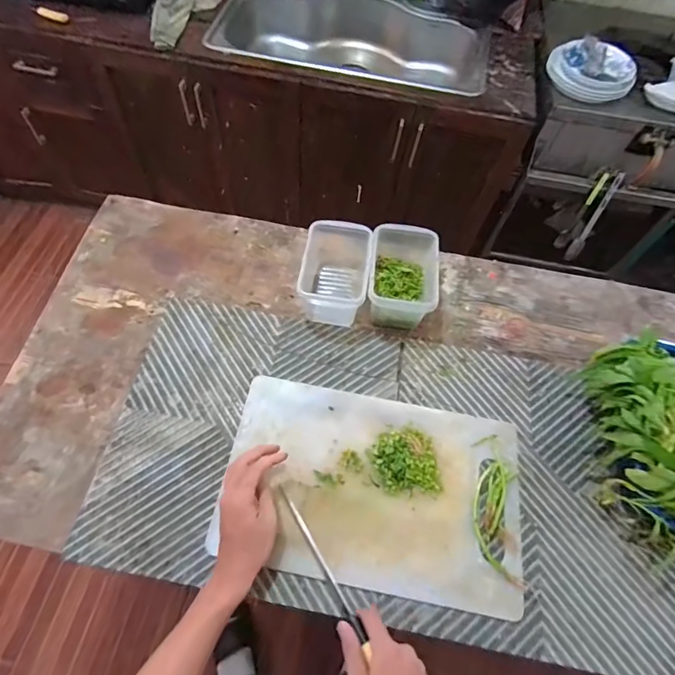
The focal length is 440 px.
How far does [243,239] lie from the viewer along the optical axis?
2.665 feet

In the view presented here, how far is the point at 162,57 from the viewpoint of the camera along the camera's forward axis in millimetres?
1235

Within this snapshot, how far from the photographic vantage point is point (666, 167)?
134.2 centimetres

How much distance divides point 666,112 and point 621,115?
0.106 metres

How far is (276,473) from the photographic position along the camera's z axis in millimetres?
609

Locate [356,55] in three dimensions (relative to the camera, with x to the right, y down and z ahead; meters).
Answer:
(0.066, -1.001, 1.535)

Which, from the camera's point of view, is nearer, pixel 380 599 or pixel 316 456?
pixel 380 599

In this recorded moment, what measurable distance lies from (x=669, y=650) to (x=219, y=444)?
0.612m

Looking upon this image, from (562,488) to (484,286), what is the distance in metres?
0.345

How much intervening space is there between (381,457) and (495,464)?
0.527 ft

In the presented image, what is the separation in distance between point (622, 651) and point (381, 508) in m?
0.323

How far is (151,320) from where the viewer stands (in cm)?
71.6

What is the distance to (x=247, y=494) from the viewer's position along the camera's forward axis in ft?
1.693

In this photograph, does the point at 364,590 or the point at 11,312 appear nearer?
the point at 364,590

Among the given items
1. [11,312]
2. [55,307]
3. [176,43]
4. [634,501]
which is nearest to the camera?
[634,501]

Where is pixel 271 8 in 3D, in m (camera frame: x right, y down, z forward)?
(-0.222, -1.106, 1.438)

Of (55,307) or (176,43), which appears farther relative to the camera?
(176,43)

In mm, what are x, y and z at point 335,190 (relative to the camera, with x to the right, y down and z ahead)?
(-11, -512, 1522)

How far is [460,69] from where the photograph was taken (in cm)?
137.8

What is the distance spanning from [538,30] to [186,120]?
45.00 inches

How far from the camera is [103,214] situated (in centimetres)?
82.1

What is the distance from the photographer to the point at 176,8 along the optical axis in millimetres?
1329

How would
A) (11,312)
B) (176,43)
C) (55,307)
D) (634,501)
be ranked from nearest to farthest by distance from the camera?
(634,501) < (55,307) < (176,43) < (11,312)
